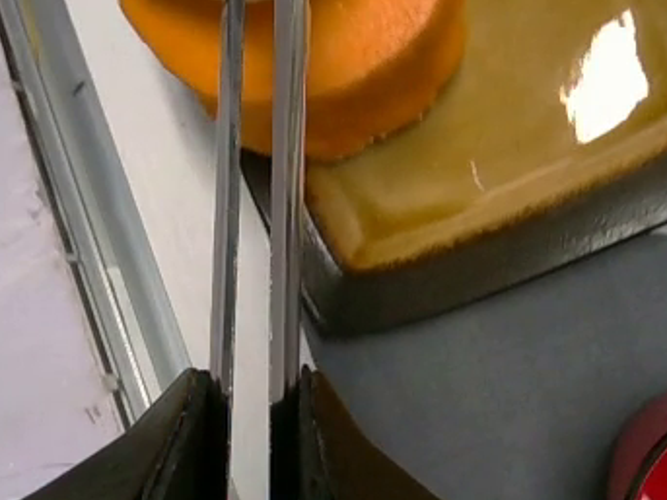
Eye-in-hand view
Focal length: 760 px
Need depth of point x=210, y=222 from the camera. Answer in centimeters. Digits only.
34.3

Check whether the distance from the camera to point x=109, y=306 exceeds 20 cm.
Yes

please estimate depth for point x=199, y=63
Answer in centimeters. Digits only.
23.2

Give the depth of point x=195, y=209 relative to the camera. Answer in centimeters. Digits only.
34.7

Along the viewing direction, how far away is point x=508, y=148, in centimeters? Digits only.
30.2

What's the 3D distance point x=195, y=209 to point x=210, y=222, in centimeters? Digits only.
1.1

